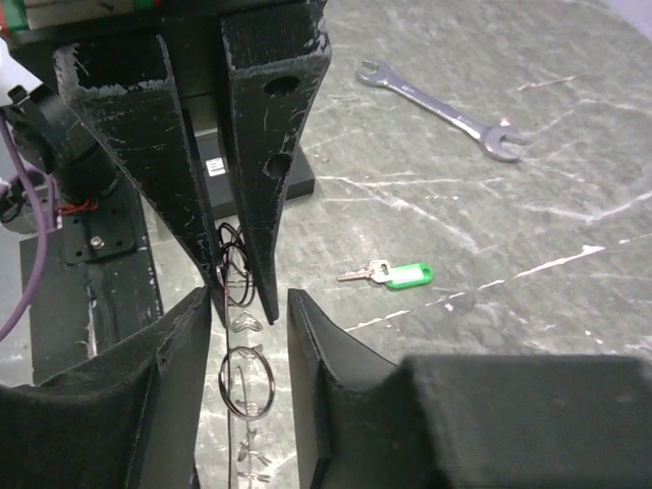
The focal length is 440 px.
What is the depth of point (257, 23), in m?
0.084
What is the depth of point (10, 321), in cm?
34.9
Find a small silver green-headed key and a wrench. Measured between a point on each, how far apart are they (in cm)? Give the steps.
Small silver green-headed key: at (410, 275), depth: about 42.1 cm
Wrench: at (488, 134), depth: about 50.6 cm
Difference in the image plane: about 19.5 cm
Depth difference = 50.6 - 42.1 = 8.5 cm
Distance = sqrt(difference in the image plane^2 + depth difference^2) = sqrt(19.5^2 + 8.5^2) = 21.3 cm
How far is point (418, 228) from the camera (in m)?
0.451
